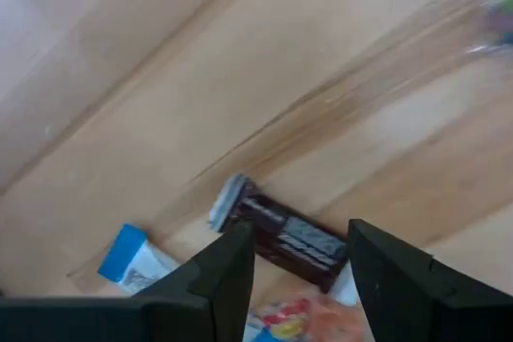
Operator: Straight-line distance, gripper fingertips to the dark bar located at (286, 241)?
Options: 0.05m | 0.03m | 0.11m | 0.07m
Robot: 0.03m
